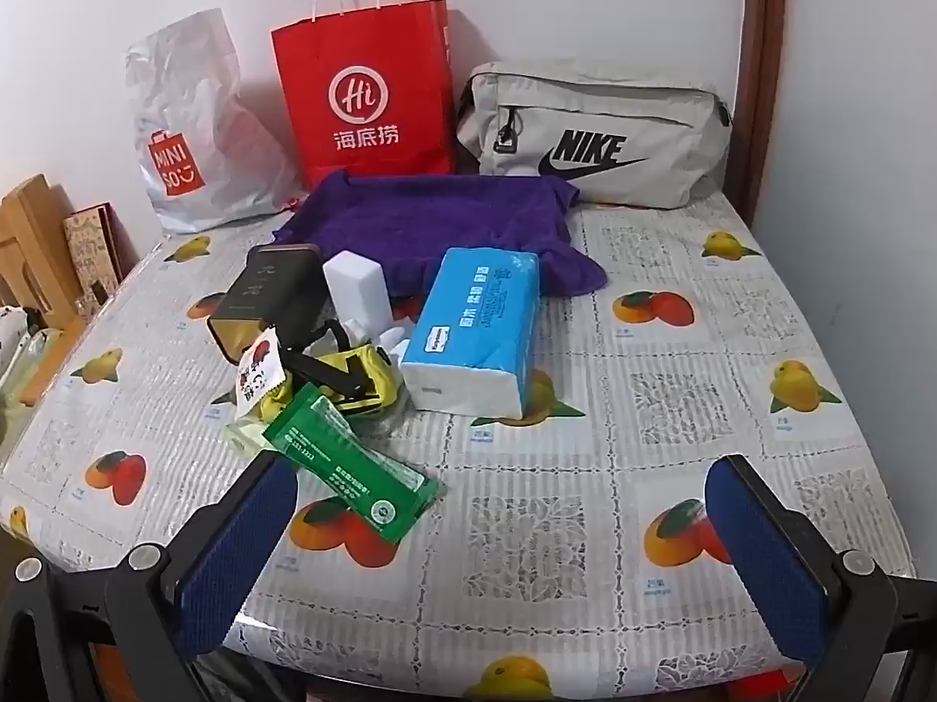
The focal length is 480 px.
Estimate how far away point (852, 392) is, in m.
0.515
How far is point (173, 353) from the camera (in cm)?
44.2
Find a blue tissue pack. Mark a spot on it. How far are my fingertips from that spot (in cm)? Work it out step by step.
Where the fingertips would meet: at (506, 450), depth ≈ 12.9 cm
Blue tissue pack: at (468, 359), depth ≈ 34.7 cm
Forward = object depth − fingertip depth = 34.7 − 12.9 = 21.8 cm
Right of the fingertips ≈ -2.6 cm
Down from the fingertips ≈ -0.6 cm
Total distance = √(forward² + right² + down²) = √(21.8² + (-2.6)² + (-0.6)²) = 22.0 cm
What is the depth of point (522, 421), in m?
0.370
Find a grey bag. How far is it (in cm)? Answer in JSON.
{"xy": [629, 137], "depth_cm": 58.1}
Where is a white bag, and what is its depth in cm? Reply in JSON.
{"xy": [211, 168], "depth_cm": 55.7}
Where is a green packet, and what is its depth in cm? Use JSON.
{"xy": [311, 433], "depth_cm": 31.5}
